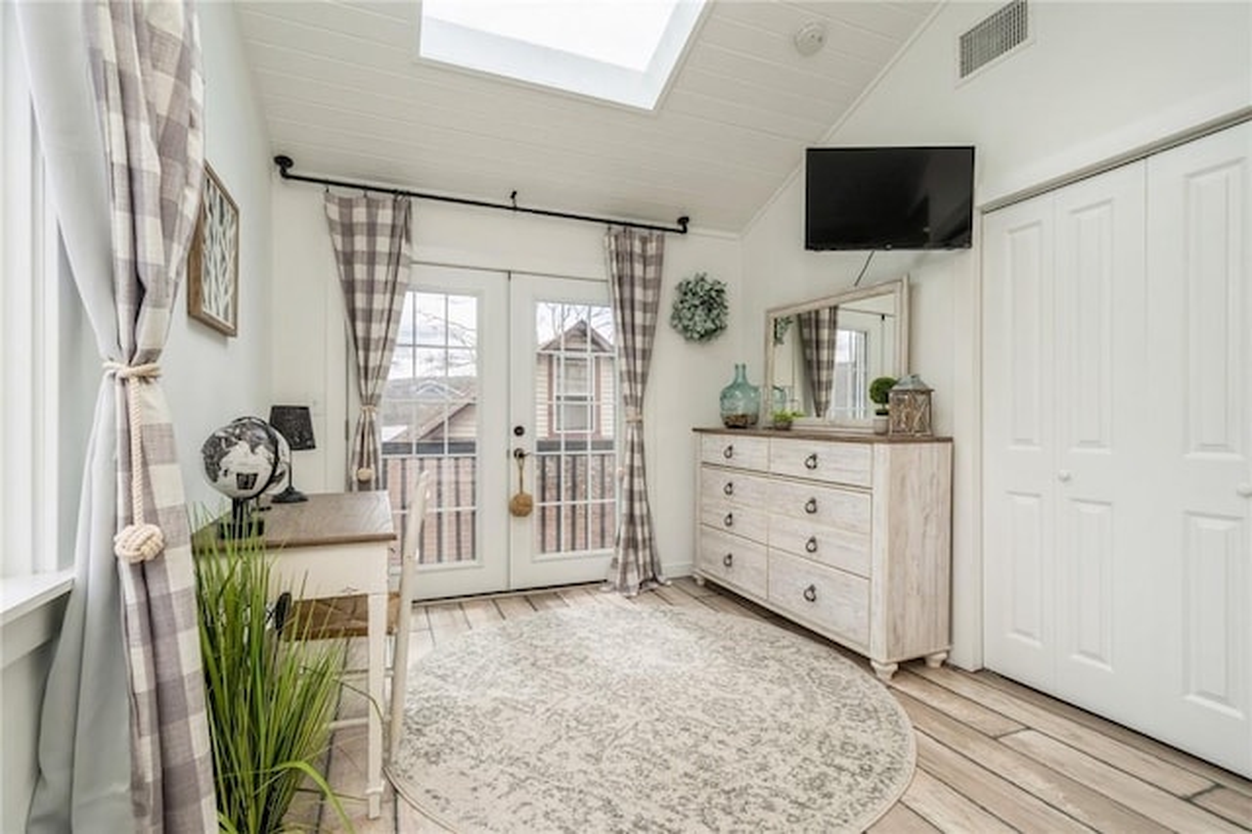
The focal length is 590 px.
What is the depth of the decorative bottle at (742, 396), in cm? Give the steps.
Endpoints: (741, 363), (741, 429)
Real size ~ 39.4 cm
Size in pixels = 429 - 363 = 66 px
Depth = focal length * real size / size in pixels = 590 * 39.4 / 66 = 352.2 cm
